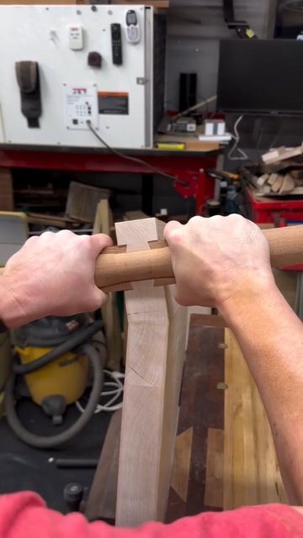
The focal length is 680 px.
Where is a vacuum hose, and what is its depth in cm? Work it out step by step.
Position in the image: (42, 361)
Opposite edges: (23, 440), (101, 323)
Apparent size = √((101 − 23)² + (440 − 323)²) = 141 px
Real size ≈ 62.2 cm
Distance from the camera = focal length × real size ÷ apparent size = 680 × 62.2 ÷ 141 = 300.0 cm
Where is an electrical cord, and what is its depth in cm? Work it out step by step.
Position in the image: (131, 158)
Opposite edges: (87, 124), (186, 184)
Apparent size = √((186 − 87)² + (184 − 124)²) = 116 px
Real size ≈ 52.5 cm
Distance from the camera = focal length × real size ÷ apparent size = 680 × 52.5 ÷ 116 = 307.8 cm
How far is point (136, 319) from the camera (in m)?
1.66
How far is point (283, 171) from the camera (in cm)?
292.2
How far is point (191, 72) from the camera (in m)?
3.77
